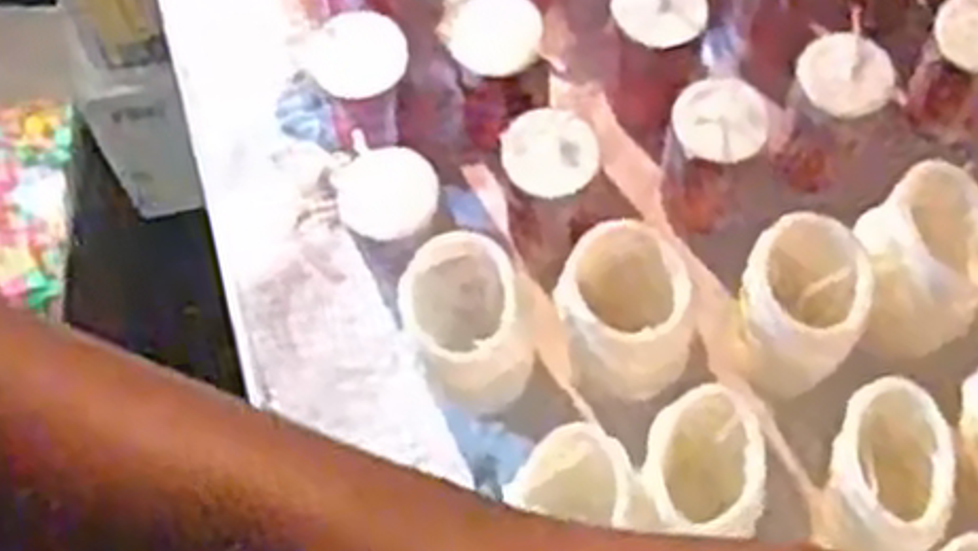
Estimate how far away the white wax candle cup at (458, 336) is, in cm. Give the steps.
Edges: (432, 237), (504, 416)
True size: about 9.8 cm
Size in pixels = sqrt((504 - 432)^2 + (416 - 237)^2) = 193 px
Focal length: about 1500 px
Distance = focal length * true size / size in pixels = 1500 * 9.8 / 193 = 76.2 cm
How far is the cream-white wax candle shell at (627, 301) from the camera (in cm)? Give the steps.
Edges: (626, 219), (627, 406)
True size: about 9.6 cm
Size in pixels = sqrt((627 - 626)^2 + (406 - 219)^2) = 187 px
Distance = focal length * true size / size in pixels = 1500 * 9.6 / 187 = 77.0 cm
